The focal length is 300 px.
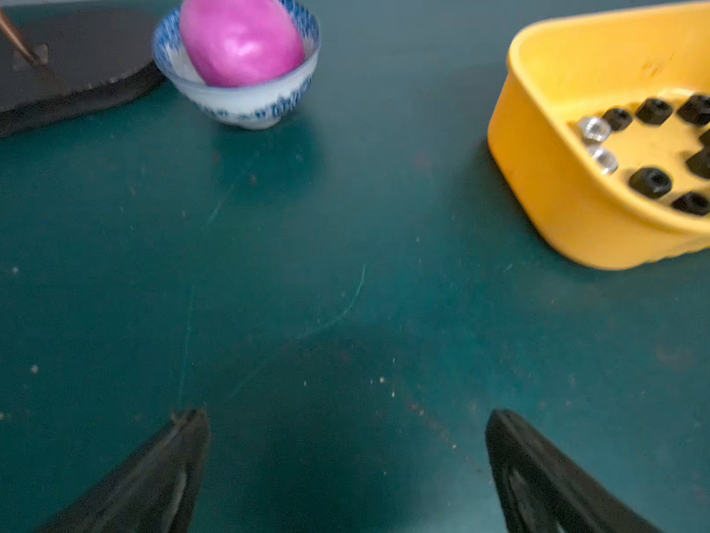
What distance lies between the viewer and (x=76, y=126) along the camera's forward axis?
234mm

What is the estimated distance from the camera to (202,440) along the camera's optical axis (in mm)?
94

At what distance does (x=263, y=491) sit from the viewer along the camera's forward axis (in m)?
0.140

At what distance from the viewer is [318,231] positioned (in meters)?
0.202

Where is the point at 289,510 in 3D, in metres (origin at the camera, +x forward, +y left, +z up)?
(0.137, 0.030, -0.103)

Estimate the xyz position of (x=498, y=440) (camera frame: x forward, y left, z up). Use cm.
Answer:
(9.5, -4.4, -5.0)

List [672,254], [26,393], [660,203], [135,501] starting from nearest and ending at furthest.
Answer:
[135,501]
[26,393]
[672,254]
[660,203]

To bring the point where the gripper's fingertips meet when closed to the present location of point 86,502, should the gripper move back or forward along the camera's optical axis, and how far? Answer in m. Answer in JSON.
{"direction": "back", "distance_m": 0.039}

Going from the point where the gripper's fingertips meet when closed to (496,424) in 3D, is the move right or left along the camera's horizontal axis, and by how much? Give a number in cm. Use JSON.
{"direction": "right", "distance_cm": 4.7}

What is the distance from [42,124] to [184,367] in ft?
0.755

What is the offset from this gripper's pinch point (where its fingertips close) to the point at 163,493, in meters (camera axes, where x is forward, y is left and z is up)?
(-0.023, 0.045, -0.005)

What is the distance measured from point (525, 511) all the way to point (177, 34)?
299 mm

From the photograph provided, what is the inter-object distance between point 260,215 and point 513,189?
18.0cm

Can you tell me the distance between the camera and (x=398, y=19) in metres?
0.326

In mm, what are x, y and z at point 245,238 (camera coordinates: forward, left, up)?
(196, 73, 17)

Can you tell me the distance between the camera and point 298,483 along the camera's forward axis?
142 mm

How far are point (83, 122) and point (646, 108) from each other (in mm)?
469

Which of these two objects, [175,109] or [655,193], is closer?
[655,193]

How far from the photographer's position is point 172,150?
22.7 centimetres

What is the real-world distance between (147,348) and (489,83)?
33.9 centimetres

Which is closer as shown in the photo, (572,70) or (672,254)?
(672,254)

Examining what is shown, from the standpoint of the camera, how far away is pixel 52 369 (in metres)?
0.156

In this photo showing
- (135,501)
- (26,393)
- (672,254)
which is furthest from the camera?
(672,254)

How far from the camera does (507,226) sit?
0.211m

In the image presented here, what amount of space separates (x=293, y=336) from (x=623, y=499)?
175mm

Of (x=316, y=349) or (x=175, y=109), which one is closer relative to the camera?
(x=316, y=349)

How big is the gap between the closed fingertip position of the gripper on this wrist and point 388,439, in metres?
0.067
